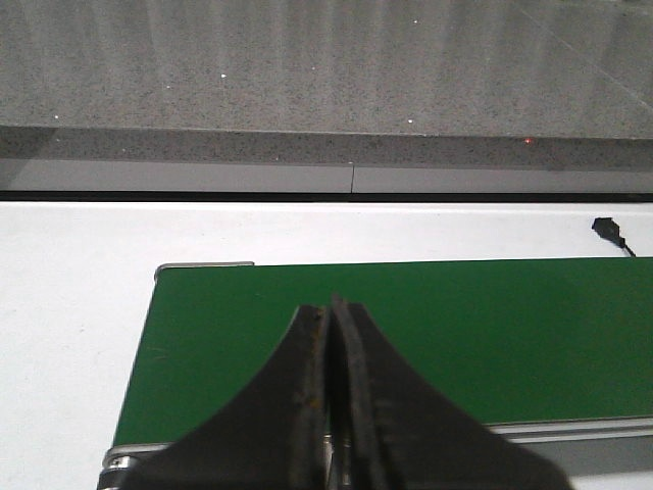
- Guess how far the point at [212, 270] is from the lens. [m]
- It's about 0.410 m away.
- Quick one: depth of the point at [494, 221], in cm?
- It's roughly 59.8 cm from the lens.
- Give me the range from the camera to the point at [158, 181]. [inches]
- About 23.3 in.
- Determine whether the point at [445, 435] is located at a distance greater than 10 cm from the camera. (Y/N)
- N
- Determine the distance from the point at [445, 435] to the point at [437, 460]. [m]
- Around 0.007 m.
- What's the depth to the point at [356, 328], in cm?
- The point at [356, 328] sits about 10.1 cm away.
